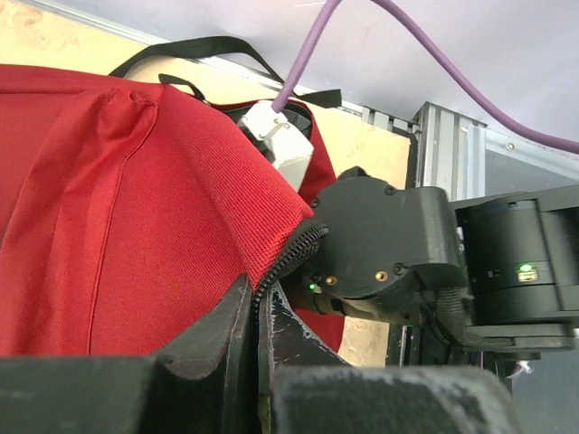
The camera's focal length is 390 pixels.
**Question:** How far away from the viewer does the spot at (518, 24) sit, in centimetres? Return JSON.
**Answer:** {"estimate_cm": 43.0}

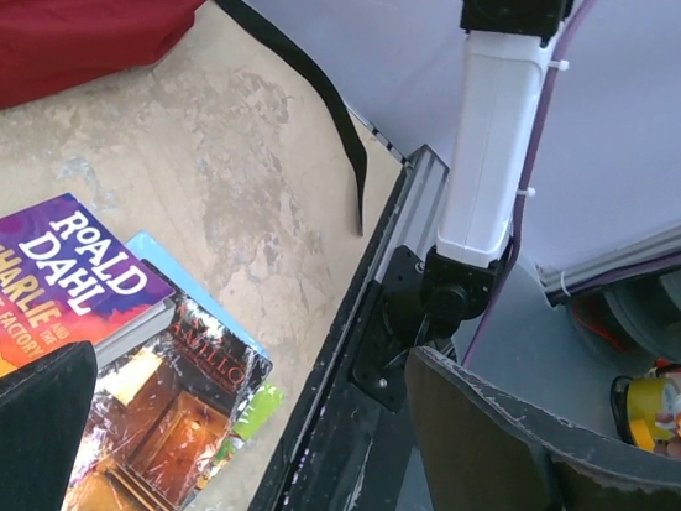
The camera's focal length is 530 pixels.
**Question:** How far away from the viewer does the spot at (533, 260) sit, in centimetres? Return JSON.
**Answer:** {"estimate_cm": 87.0}

